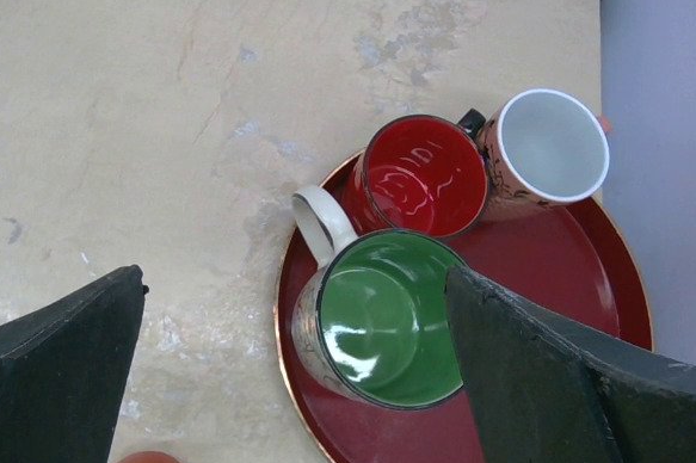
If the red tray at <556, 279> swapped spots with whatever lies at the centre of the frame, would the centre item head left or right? right
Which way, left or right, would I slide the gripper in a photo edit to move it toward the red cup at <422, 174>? right
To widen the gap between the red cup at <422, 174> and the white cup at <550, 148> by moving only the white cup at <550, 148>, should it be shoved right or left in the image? right
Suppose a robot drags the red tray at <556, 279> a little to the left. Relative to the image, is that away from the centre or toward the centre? toward the centre
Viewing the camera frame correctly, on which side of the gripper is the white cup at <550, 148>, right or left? right
